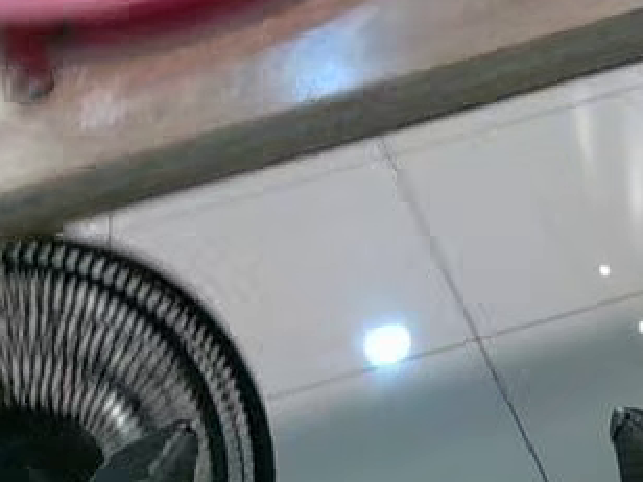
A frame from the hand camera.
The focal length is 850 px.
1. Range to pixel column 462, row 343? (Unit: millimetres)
1160 millimetres
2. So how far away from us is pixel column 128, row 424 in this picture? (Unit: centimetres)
53.2 centimetres
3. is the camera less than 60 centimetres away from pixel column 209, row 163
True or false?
True
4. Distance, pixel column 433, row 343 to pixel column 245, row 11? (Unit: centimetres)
89.6 centimetres
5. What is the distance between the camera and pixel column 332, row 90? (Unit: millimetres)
257 millimetres
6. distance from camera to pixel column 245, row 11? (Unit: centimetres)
32.4 centimetres
